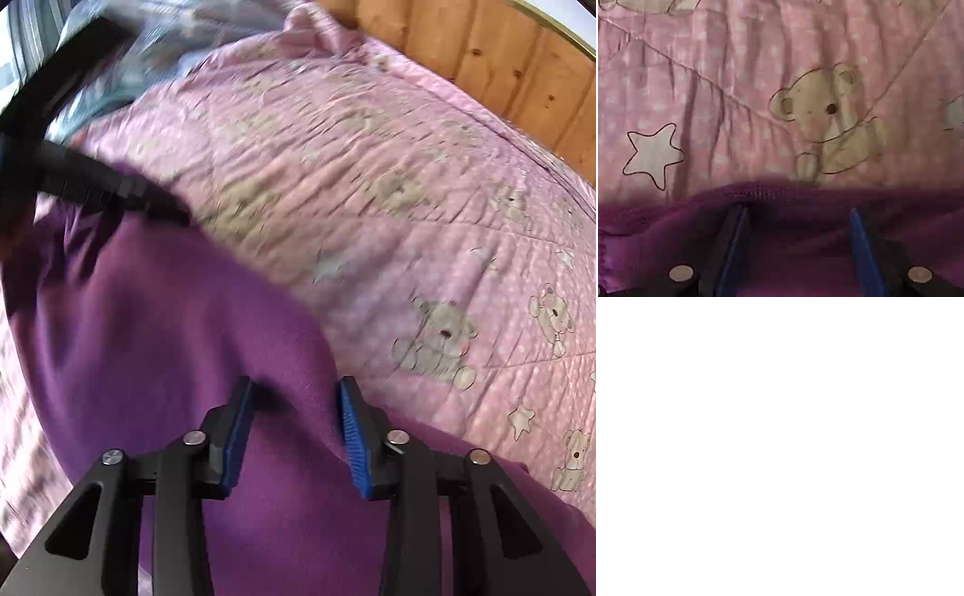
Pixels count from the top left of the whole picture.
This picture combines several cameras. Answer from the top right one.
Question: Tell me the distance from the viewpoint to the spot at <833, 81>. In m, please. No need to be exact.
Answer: 0.17 m

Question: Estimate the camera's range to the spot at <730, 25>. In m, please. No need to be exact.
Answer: 0.16 m

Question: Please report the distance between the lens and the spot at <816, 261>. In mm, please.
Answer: 132 mm

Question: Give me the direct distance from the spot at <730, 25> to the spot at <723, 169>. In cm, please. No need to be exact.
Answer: 8 cm

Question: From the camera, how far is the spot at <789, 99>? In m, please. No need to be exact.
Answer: 0.16 m

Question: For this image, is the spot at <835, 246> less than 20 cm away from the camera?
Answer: yes

